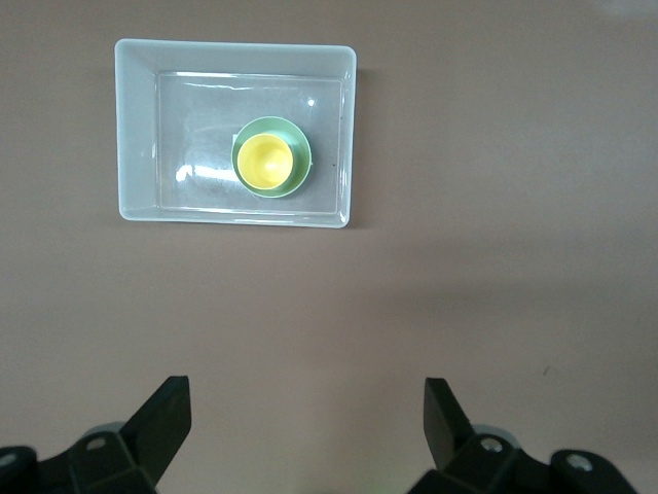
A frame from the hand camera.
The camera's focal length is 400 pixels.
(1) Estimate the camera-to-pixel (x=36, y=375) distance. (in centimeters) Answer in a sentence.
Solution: Along the camera's viewing axis, pixel (x=36, y=375) is 68.3 centimetres out.
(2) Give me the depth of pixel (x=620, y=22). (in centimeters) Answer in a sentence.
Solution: Pixel (x=620, y=22) appears at a camera distance of 61.3 centimetres.
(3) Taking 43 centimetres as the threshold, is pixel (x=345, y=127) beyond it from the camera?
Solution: yes
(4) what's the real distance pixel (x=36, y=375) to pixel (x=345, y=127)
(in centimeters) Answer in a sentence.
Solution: From pixel (x=36, y=375) to pixel (x=345, y=127) it is 67.0 centimetres.
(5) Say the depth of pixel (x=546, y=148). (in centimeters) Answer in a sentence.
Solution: The estimated depth of pixel (x=546, y=148) from the camera is 63.7 centimetres.
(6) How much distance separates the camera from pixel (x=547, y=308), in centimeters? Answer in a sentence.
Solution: The depth of pixel (x=547, y=308) is 67.1 centimetres.
